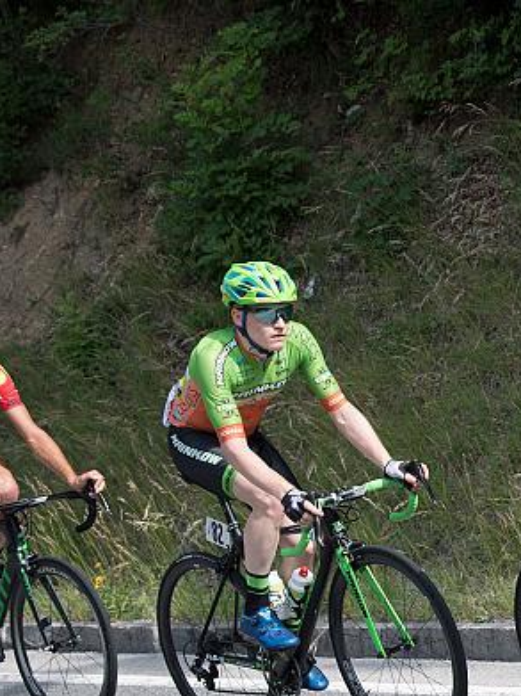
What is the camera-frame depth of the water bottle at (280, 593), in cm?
1457.0
